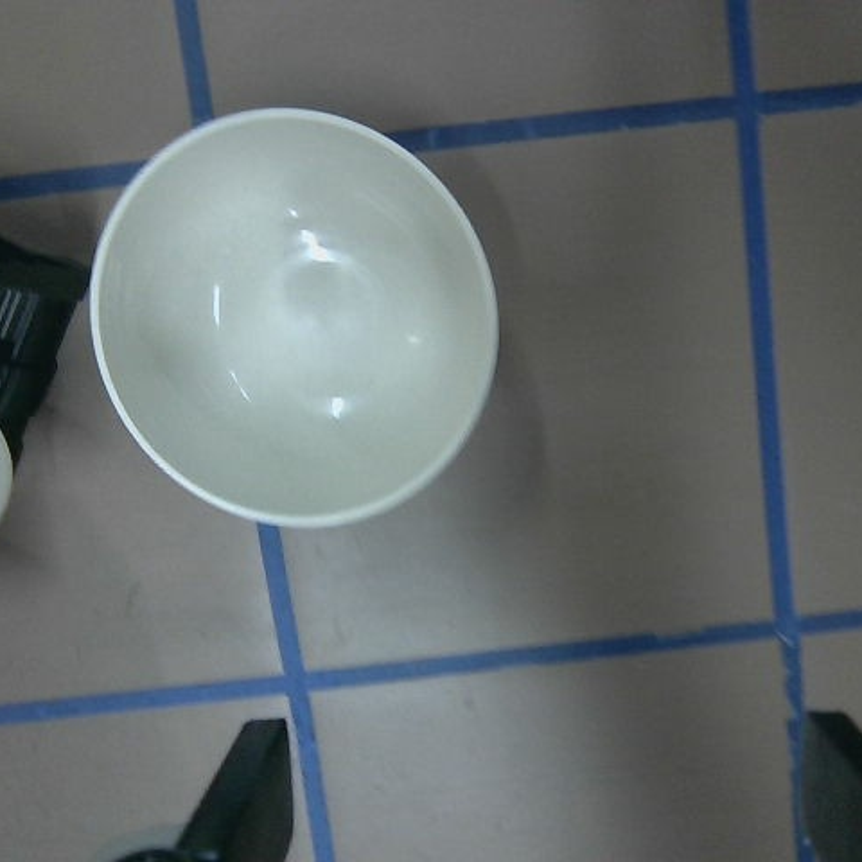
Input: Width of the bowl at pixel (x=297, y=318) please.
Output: 5.9 inches
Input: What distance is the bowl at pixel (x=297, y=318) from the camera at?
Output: 14.9 inches
